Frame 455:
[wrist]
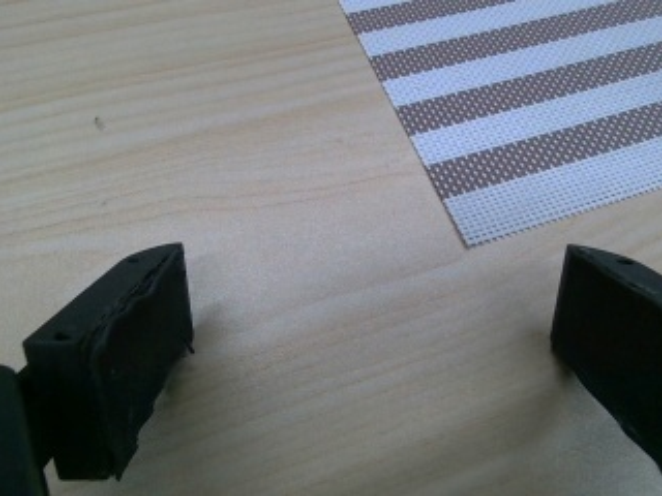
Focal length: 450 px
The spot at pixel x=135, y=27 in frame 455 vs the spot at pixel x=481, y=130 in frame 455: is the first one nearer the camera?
no
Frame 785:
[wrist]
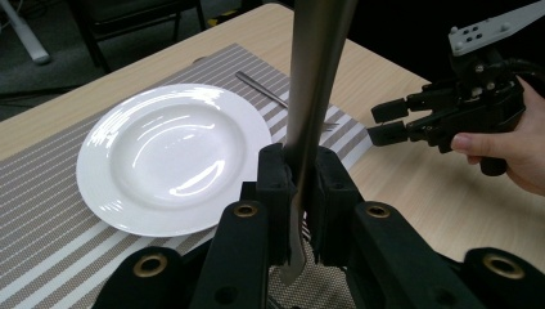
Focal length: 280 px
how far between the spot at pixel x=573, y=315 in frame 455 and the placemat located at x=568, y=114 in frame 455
75 millimeters
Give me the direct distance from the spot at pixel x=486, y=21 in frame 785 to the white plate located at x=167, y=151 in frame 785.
359 millimeters
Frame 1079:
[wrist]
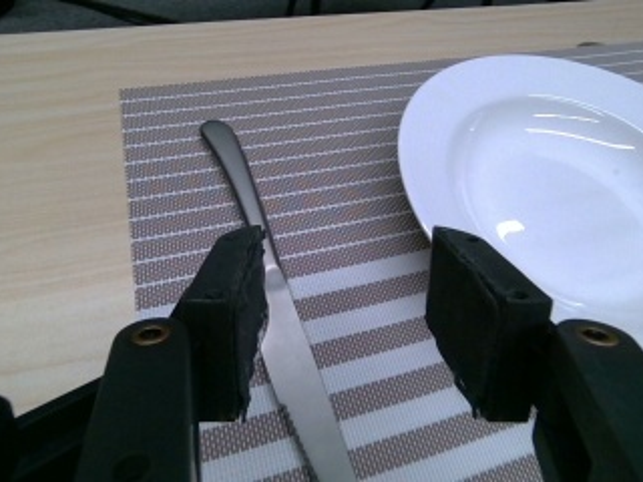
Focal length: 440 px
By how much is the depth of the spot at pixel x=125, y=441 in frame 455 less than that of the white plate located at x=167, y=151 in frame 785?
276 millimeters
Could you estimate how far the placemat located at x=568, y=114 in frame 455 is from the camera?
131 millimeters
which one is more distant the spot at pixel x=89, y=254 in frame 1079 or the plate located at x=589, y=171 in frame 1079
the plate located at x=589, y=171 in frame 1079
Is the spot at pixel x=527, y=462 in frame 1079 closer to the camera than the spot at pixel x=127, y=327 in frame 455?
no
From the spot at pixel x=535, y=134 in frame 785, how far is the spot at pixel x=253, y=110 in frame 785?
285 millimeters
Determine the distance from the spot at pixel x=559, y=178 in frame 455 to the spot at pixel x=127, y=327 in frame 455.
111 millimeters
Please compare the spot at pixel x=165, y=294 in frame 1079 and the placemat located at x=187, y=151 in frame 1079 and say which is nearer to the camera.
the spot at pixel x=165, y=294 in frame 1079
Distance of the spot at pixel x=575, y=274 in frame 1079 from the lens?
225 millimeters
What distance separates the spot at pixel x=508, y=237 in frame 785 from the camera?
310 millimeters
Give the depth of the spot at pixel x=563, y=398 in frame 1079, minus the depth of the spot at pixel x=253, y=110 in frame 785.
-288 millimeters
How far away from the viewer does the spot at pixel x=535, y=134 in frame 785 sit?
251 millimeters
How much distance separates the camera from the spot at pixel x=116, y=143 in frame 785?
322 millimeters
